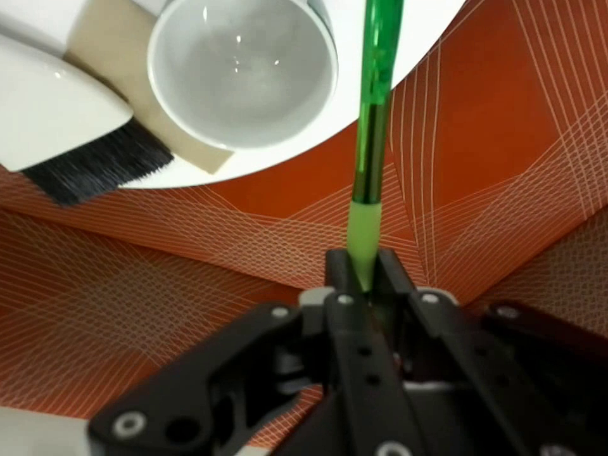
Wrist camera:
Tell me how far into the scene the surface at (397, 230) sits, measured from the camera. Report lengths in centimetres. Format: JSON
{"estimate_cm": 99.3}
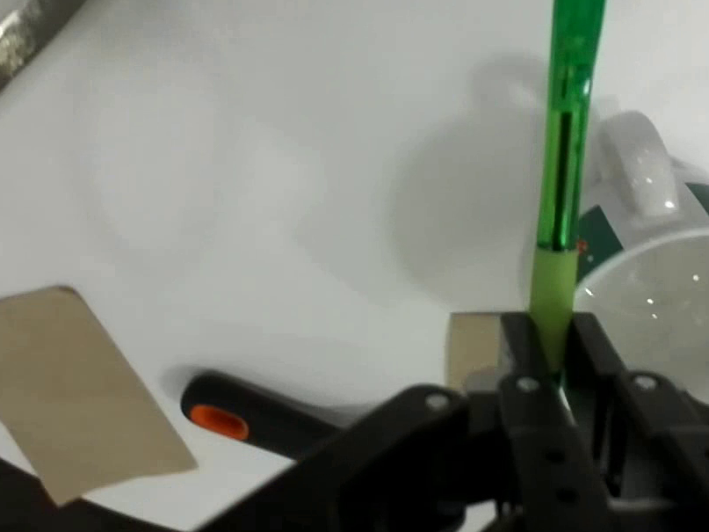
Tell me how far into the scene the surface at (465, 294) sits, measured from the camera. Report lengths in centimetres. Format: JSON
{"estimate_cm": 36.2}
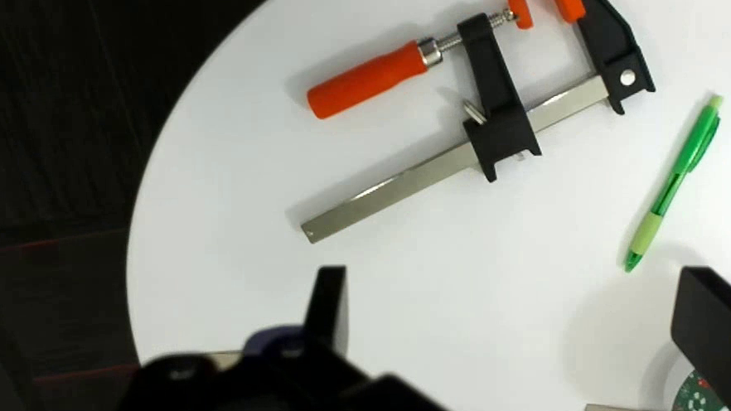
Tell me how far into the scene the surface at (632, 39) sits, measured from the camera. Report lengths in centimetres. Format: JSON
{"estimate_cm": 37.0}
